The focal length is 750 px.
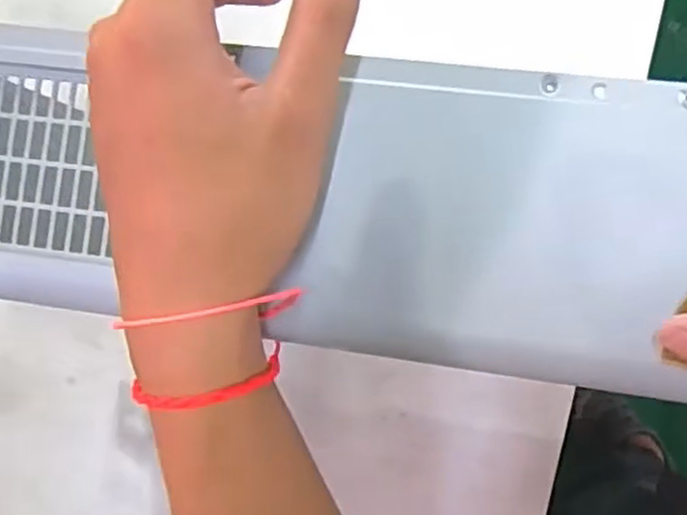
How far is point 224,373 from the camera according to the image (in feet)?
0.831

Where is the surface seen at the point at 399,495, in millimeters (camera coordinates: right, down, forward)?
(47, 190, 591)

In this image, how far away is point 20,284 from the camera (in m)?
0.321

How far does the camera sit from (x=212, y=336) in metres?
0.245

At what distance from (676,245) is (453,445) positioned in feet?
1.198

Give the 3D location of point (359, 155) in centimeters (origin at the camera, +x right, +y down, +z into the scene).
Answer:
(0.7, -3.8, 28.7)

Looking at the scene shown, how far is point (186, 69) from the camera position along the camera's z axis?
0.234 m

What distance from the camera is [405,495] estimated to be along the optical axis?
590 millimetres

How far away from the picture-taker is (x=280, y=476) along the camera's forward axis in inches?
11.19

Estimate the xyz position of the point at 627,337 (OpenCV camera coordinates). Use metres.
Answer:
(0.102, 0.029, 0.258)

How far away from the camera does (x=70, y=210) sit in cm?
31.9

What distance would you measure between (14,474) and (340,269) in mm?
519

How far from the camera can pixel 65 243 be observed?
321mm

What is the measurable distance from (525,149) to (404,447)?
1.244 ft

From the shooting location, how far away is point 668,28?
1.315 m

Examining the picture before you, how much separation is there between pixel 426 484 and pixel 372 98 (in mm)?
390
